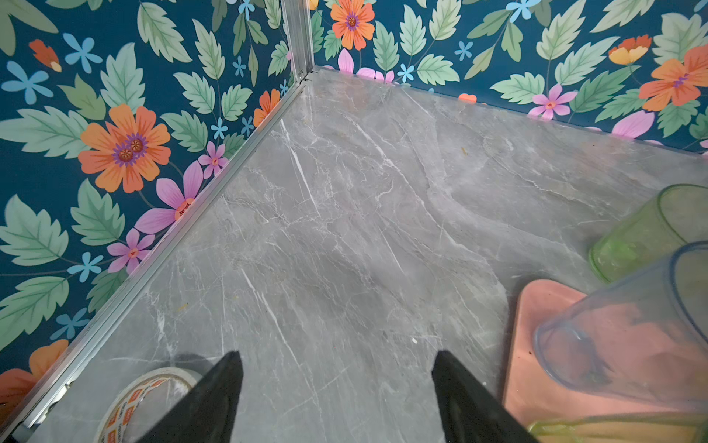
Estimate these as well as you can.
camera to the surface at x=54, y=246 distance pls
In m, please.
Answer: around 0.264 meters
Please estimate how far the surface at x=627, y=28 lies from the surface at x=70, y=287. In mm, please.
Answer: around 770 millimeters
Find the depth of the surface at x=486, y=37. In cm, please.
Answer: around 40.0 centimeters
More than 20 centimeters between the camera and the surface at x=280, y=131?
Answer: yes
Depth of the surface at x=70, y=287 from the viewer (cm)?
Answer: around 28.9 centimeters
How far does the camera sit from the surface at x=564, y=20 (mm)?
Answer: around 353 millimeters
